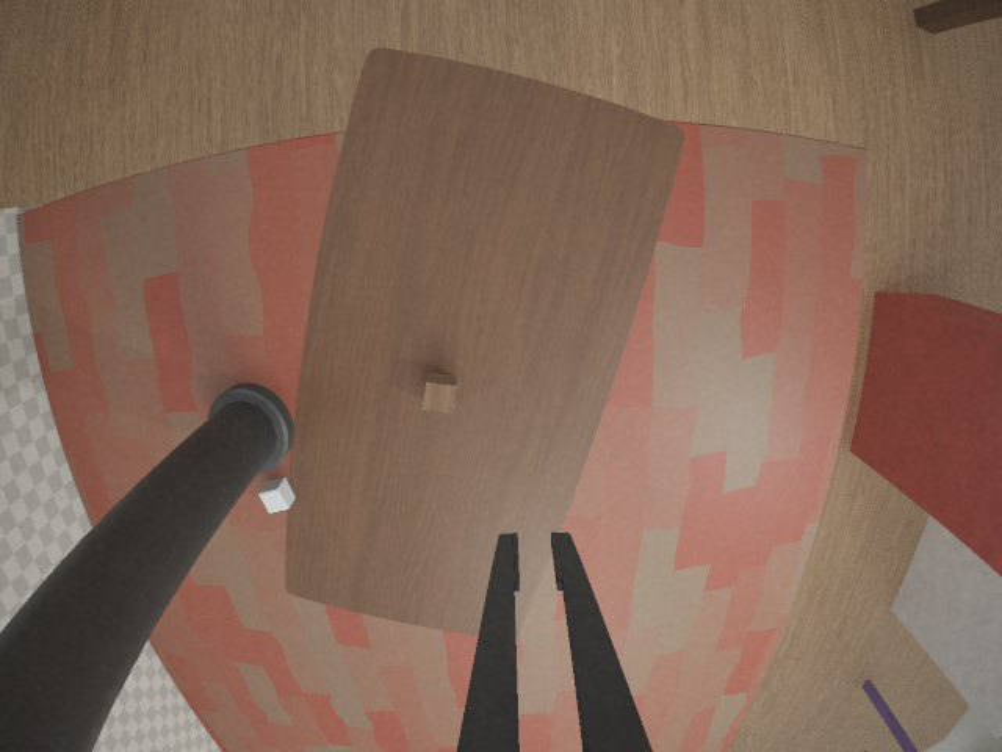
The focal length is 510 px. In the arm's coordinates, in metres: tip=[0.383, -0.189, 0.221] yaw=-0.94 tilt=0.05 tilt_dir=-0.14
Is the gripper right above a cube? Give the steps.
Cube: at (440, 394)
Where the gripper would land: (501, 326)
Error right in the image ~ -0.054 m
Error up in the image ~ -0.052 m
Image right, in the arm's axes = (cos(yaw), sin(yaw)) = (cos(-0.94), sin(-0.94)) = (0.590, -0.808)
Image up, in the arm's axes = (-sin(yaw), cos(yaw)) = (0.808, 0.590)
Move = error right * image right + error up * image up = -0.054 * (0.590, -0.808) + (-0.052) * (0.808, 0.590) = (-0.074, 0.013) m
New position = tip + move = (0.383, -0.189) + (-0.074, 0.013) = (0.309, -0.176) m
Distance to move = sqrt((-0.074)**2 + 0.013**2) = 0.075 m
Lined up (within 0.02 m)? 0.075 >= 0.02, so no
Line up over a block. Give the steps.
Block: at (276, 495)
Where the gripper would land: (501, 326)
Error right in the image ~ -0.227 m
Error up in the image ~ -0.158 m
Image right, in the arm's axes = (cos(yaw), sin(yaw)) = (cos(-0.94), sin(-0.94)) = (0.590, -0.808)
Image up, in the arm's axes = (-sin(yaw), cos(yaw)) = (0.808, 0.590)
Move = error right * image right + error up * image up = -0.227 * (0.590, -0.808) + (-0.158) * (0.808, 0.590) = (-0.262, 0.090) m
New position = tip + move = (0.383, -0.189) + (-0.262, 0.090) = (0.121, -0.099) m
Distance to move = sqrt((-0.262)**2 + 0.090**2) = 0.277 m
Lined up before moving (within 0.02 m)? 0.277 >= 0.02, so no
